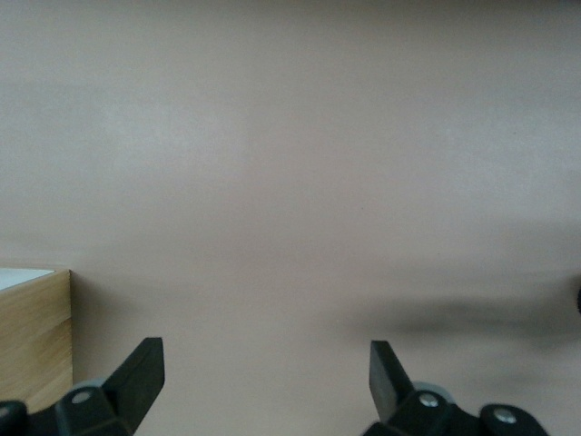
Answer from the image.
**Let me know the depth of the spot at column 568, row 248.**
0.498 metres.

**Estimate the camera's range to the spot at column 438, row 277.**
0.508 metres.

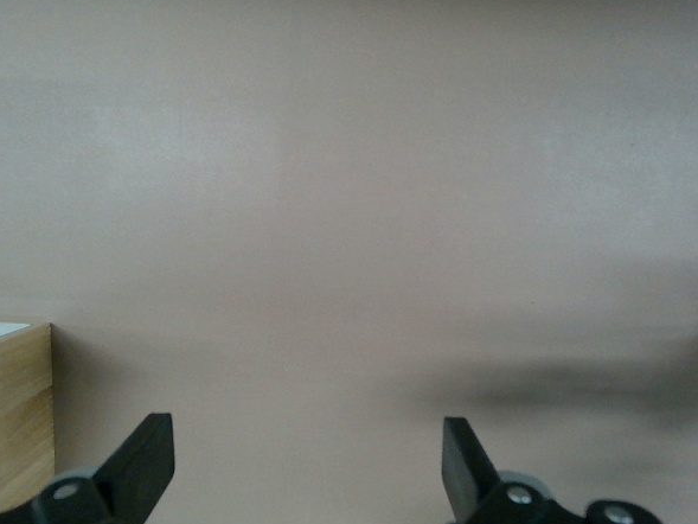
**Let me know the depth of the spot at column 100, row 134.**
0.492 metres.

**Estimate the camera's range to the spot at column 343, row 248.**
0.503 metres.

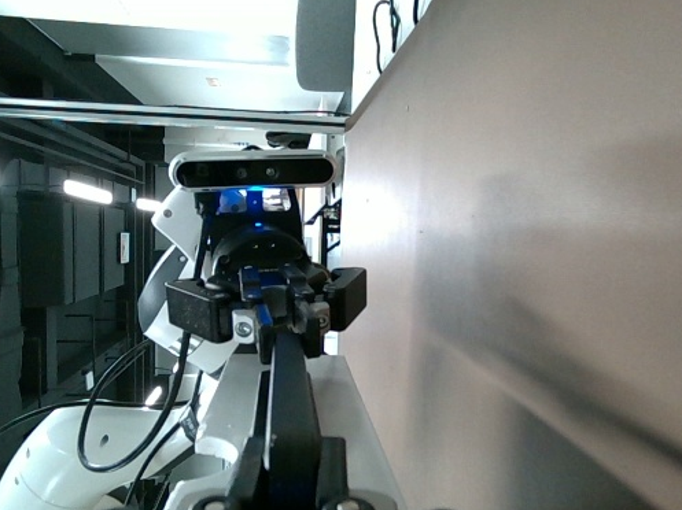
**Let me know the depth of the spot at column 457, row 14.**
0.517 metres.

**Estimate the camera's range to the spot at column 630, row 121.**
0.242 metres.

